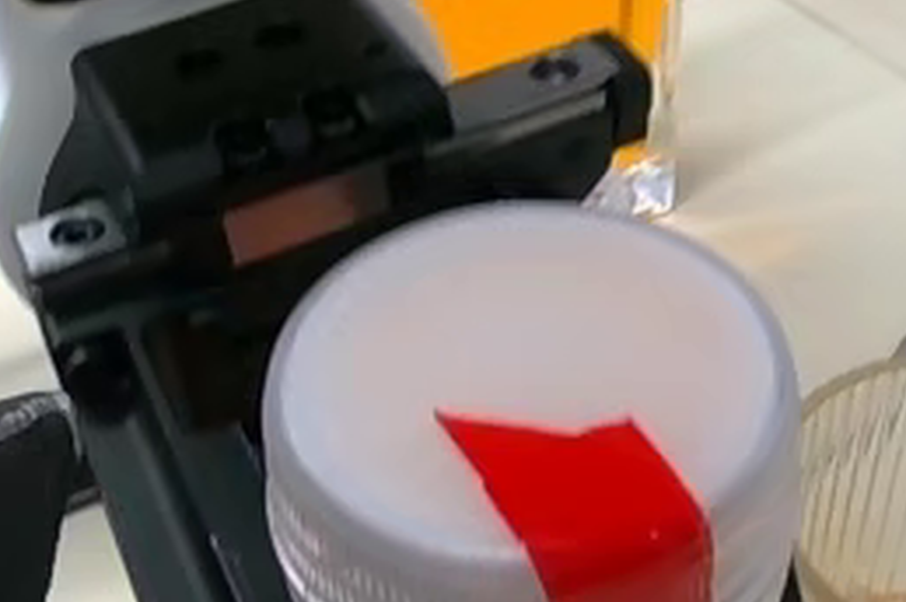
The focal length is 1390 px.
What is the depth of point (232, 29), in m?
0.151
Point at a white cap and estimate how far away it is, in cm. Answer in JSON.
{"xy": [529, 316], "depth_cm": 9.7}
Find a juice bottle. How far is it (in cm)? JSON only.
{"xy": [529, 502], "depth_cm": 8.4}
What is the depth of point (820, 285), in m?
0.392
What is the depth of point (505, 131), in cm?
14.9
